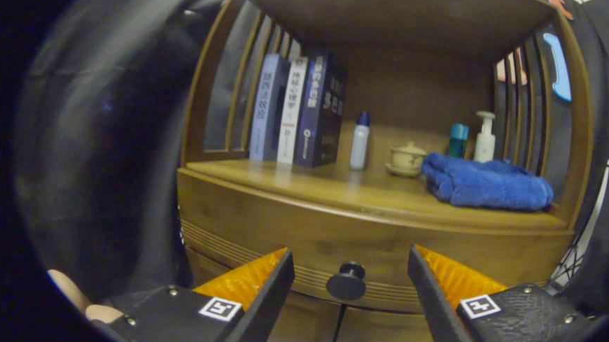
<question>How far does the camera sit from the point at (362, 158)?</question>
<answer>Maybe 46.6cm.</answer>
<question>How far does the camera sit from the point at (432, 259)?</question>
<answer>Maybe 11.7cm.</answer>
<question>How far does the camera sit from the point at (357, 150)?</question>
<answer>Maybe 46.5cm.</answer>
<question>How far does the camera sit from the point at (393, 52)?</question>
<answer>Maybe 49.0cm.</answer>
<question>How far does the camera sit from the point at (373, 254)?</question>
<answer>Maybe 20.9cm.</answer>
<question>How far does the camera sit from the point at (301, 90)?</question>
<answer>Maybe 43.0cm.</answer>
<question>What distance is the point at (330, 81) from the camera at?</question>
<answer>43.5cm or so.</answer>
